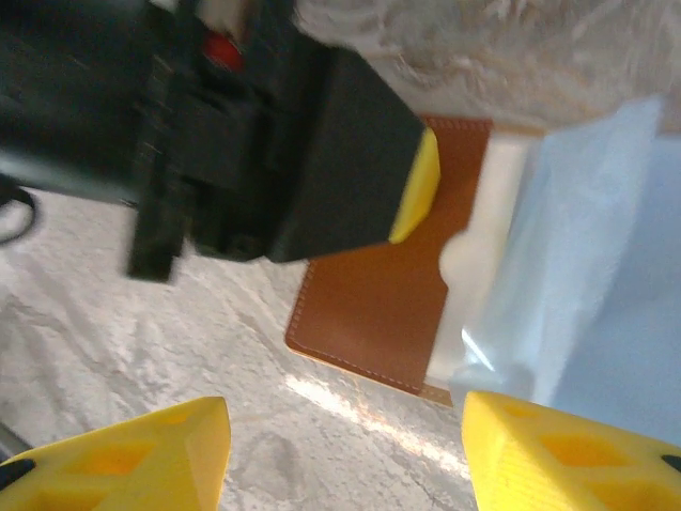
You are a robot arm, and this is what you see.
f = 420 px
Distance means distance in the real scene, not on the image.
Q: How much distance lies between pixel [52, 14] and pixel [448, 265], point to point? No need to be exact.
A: around 13cm
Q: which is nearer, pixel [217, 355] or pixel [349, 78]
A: pixel [349, 78]
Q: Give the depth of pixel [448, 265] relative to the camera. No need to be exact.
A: around 16cm
